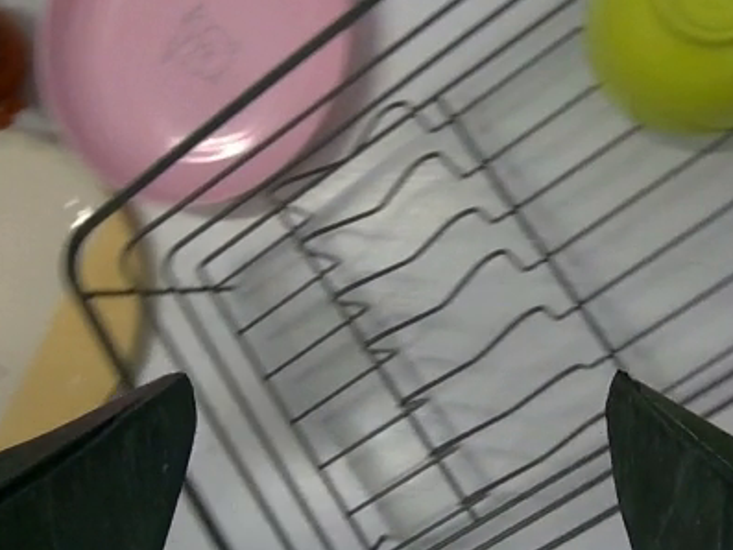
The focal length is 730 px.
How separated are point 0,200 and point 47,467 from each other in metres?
0.45

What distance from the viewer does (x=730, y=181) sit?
0.37 metres

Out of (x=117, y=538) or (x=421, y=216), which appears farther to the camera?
(x=421, y=216)

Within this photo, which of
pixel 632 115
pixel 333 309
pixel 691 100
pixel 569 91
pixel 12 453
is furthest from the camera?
pixel 333 309

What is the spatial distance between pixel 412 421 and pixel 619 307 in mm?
133

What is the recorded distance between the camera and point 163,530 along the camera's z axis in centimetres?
13.4

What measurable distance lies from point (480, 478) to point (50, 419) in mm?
278

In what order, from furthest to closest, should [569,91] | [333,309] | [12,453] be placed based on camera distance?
1. [333,309]
2. [569,91]
3. [12,453]

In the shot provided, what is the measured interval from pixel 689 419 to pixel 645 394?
0.54 inches

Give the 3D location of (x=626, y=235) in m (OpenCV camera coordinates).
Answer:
(0.141, -0.021, 0.385)

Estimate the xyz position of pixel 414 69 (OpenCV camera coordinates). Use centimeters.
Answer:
(2.8, -11.9, 42.3)

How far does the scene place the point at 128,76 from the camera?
18.70 inches

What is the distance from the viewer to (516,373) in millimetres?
399

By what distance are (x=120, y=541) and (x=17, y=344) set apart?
41.6 cm

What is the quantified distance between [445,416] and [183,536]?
0.610 feet

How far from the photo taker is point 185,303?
0.46 m

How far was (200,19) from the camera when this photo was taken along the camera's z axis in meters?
0.46

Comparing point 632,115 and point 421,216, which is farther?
point 421,216

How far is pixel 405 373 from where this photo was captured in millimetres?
417

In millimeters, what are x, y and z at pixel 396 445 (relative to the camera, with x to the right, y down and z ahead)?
(17, 99, 417)

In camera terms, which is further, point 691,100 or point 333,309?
point 333,309

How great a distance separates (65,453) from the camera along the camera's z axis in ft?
0.33

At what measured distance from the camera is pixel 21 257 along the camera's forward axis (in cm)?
49.0
